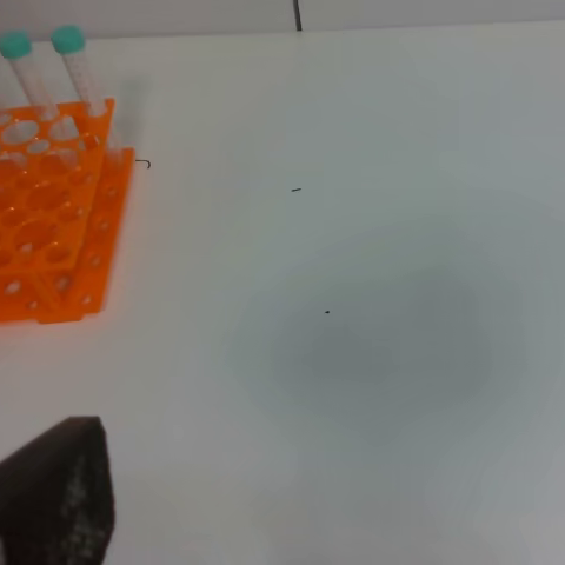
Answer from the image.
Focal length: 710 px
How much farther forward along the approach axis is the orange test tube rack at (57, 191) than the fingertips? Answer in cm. Approximately 38.4 cm.
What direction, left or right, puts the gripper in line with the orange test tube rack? I'm going with left.
